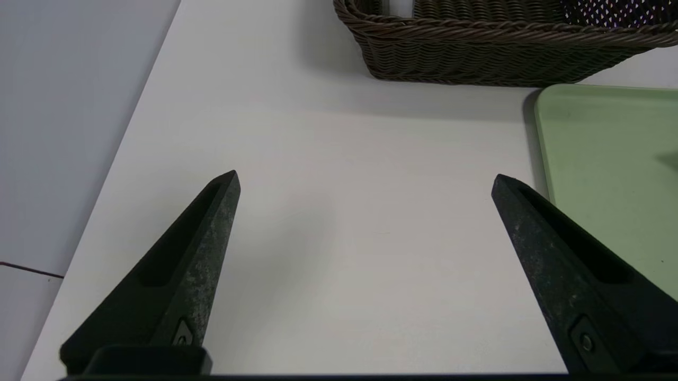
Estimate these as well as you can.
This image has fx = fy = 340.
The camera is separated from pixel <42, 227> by 28.1 cm.
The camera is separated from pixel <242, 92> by 38.4 cm.
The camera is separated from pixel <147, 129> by 36.6 cm.
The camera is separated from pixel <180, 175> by 34.0 cm.
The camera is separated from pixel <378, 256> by 29.8 cm.
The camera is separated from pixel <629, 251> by 28.9 cm.
